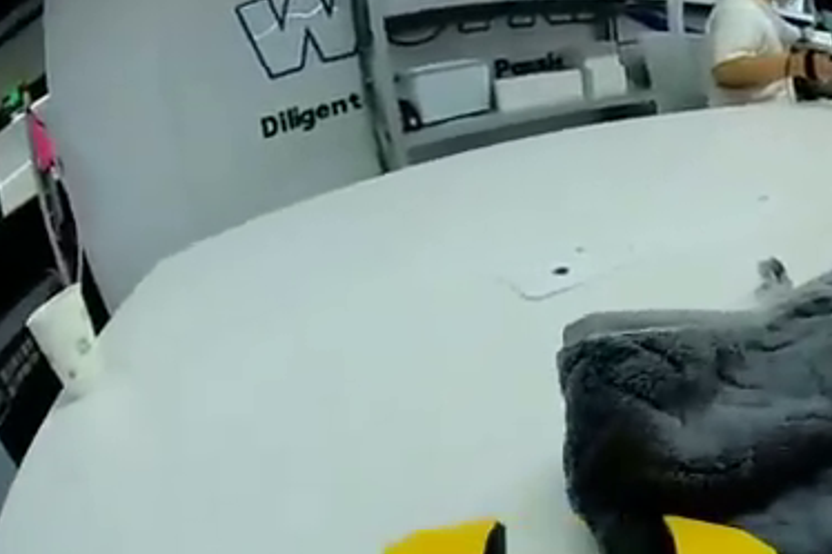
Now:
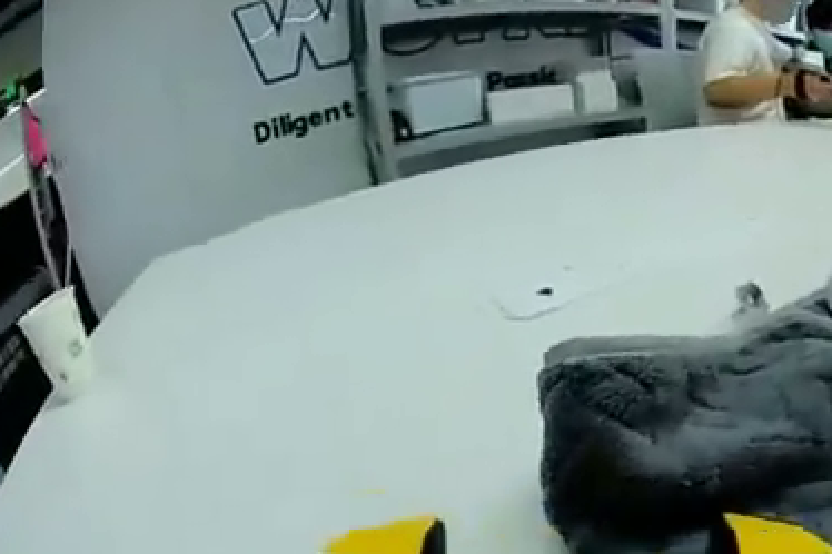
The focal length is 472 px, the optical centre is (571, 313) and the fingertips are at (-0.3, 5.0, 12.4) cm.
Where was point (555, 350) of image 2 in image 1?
[575, 327]
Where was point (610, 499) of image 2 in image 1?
[637, 486]
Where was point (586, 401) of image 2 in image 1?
[611, 380]
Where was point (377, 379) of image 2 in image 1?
[389, 366]
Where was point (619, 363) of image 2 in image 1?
[645, 340]
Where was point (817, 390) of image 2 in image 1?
out of view
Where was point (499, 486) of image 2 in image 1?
[520, 473]
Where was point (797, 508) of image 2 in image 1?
out of view
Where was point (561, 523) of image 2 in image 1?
[586, 512]
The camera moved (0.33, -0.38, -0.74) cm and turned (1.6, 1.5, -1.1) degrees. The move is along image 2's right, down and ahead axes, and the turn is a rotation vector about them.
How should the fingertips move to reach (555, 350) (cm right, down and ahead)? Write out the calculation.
In image 1: (575, 327)
Lens distortion: small
Without the rotation = (575, 327) rotated by (-1.6, -1.5, 1.1) degrees = (562, 340)
Disparity in y = 340 - 350 = -10 px
Pixels from centre = 340 - 313 = 27 px
Depth = (focal length · move down - pixels from centre · move ahead) / disparity = (472 · (-0.38) - 27 · (-0.74)) / (-10) = (-179.36 - (-19.98)) / (-10) = -159.38 / (-10) = 15.9 cm
Right of the camera = (x - centre x) · depth / focal length = (555 - 571) · 15.9 / 472 = -0.5 cm
Down from the camera = (y - centre y) · depth / focal length = (350 - 313) · 15.9 / 472 = 1.2 cm
Offset = (right, down, depth) - fingertips = (-0.5, 1.2, 15.9) - (-0.3, 5.0, 12.4) = (-0.2, -3.8, 3.5) cm
If I closed now, would that point be between the fingertips? no
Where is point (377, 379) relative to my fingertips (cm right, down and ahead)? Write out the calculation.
In image 1: (389, 366)
Lens distortion: small
Without the rotation = (389, 366) rotated by (-1.6, -1.5, 1.1) degrees = (373, 376)
Disparity in x = 373 - 377 = -4 px, too small to triangulate
Estimated depth ≈ 24.2 cm
Right of the camera ≈ -10.7 cm
Down from the camera ≈ 3.6 cm
Offset = (right, down, depth) - fingertips = (-10.7, 3.6, 24.2) - (-0.3, 5.0, 12.4) = (-10.4, -1.4, 11.8) cm
If I closed now, would that point be between the fingertips? no
